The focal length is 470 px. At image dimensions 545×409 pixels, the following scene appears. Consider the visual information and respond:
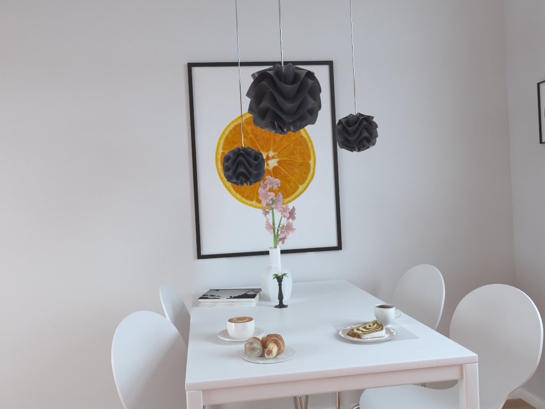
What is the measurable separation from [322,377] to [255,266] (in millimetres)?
1304

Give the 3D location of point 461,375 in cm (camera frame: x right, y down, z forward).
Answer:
(58, 51, 136)

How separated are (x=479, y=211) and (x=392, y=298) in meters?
0.72

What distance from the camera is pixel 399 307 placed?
8.19ft

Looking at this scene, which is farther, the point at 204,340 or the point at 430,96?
the point at 430,96

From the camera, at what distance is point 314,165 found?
103 inches

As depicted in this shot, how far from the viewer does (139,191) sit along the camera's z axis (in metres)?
2.51

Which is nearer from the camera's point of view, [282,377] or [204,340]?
[282,377]

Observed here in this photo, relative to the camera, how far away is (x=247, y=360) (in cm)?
140

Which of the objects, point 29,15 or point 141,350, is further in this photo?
point 29,15

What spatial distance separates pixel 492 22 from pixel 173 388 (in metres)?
2.61

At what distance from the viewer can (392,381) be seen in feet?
4.37

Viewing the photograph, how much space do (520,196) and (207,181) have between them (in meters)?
1.78

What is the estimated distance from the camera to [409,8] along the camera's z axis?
2.69 meters

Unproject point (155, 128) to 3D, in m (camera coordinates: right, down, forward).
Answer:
(-0.55, -0.38, 2.52)

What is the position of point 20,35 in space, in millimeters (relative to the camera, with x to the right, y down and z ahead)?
(-1226, -841, 2431)

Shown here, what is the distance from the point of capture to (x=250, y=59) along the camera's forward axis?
2.58 m

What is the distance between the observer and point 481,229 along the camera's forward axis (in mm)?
2745

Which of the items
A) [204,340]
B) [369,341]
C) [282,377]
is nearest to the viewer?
[282,377]

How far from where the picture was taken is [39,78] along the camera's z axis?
244 centimetres

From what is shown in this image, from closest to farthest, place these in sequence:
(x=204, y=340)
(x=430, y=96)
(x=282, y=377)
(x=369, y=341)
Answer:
(x=282, y=377)
(x=369, y=341)
(x=204, y=340)
(x=430, y=96)

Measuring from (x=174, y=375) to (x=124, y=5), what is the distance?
1.88 m

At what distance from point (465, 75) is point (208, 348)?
7.14ft
